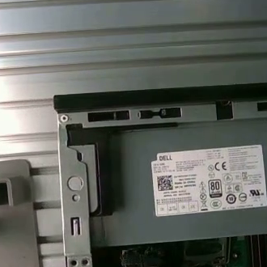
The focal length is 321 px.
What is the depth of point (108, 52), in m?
0.378
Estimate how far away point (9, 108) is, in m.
0.373
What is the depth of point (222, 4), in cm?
38.3
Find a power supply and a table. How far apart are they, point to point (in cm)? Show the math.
Power supply: pixel (200, 187), depth: about 21.7 cm
Table: pixel (102, 32), depth: about 37.8 cm
Difference in the image plane: about 18.0 cm
Depth difference = 37.8 - 21.7 = 16.1 cm
Total distance = sqrt(difference in the image plane^2 + depth difference^2) = sqrt(18.0^2 + 16.1^2) = 24.1 cm
